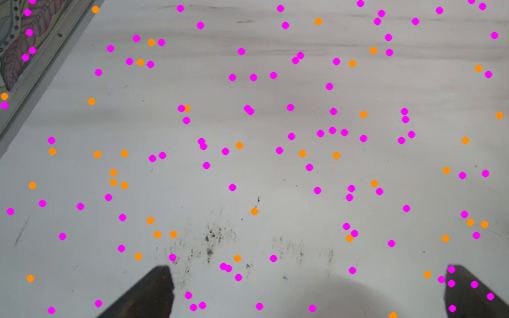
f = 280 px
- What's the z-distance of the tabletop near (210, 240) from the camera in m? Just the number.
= 0.249
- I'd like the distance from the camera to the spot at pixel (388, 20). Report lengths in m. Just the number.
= 0.266
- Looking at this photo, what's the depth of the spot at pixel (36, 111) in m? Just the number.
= 0.268
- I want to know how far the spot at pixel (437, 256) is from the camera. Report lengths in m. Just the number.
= 0.237
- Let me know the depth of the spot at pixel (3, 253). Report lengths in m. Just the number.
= 0.256
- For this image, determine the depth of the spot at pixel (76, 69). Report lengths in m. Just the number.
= 0.271
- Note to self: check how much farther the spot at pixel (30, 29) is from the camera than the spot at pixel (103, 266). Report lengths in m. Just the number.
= 0.059
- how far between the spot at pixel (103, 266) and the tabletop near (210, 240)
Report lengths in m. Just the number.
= 0.079
